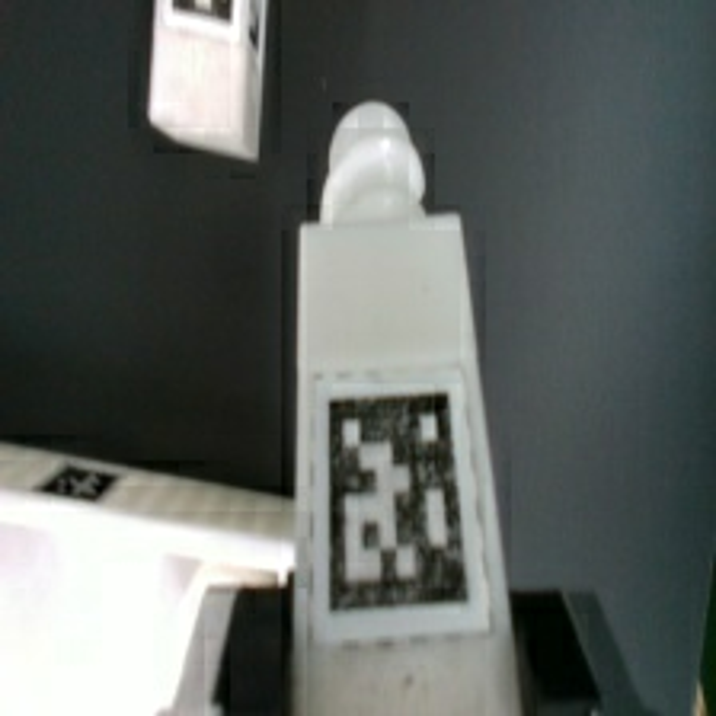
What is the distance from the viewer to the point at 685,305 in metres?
0.21

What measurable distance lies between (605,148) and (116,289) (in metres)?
0.20

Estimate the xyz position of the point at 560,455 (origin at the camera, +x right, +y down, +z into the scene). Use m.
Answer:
(0.081, 0.024, 0.206)

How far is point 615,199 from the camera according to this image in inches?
8.00

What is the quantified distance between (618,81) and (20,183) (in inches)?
9.24

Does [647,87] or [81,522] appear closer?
[81,522]

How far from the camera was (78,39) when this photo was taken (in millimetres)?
194

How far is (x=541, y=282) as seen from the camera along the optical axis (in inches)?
8.00

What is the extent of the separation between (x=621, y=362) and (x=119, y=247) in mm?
201

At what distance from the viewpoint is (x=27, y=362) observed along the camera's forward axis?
19.8 centimetres

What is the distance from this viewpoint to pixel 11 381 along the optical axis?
19.8 centimetres

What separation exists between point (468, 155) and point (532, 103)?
0.091 feet

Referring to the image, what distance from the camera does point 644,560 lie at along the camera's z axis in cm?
20.9

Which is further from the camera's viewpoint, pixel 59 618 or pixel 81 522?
pixel 59 618

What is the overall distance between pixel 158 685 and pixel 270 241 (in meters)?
0.11

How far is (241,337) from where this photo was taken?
200 millimetres

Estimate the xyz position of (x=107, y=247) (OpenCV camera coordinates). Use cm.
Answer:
(-9.9, -2.3, 19.7)

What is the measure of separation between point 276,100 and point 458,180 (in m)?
0.07

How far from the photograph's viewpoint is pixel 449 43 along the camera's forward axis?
19.8 cm

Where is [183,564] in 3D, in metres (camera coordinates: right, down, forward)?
(-0.070, 0.047, 0.199)

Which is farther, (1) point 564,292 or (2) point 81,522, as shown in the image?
(1) point 564,292
